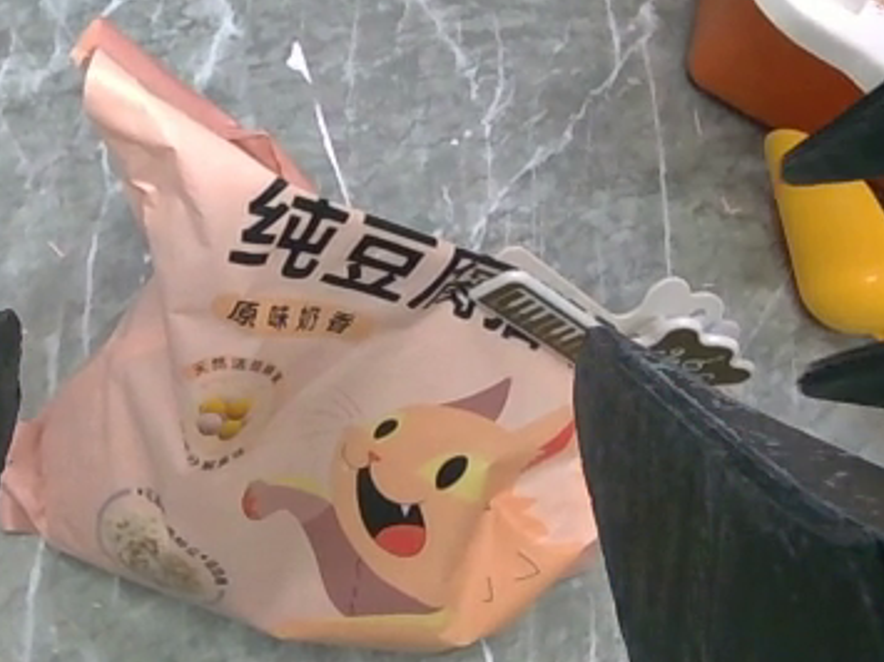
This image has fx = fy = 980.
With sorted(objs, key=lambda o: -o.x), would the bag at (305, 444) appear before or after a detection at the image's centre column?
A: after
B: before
A
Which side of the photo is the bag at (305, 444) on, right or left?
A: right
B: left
B
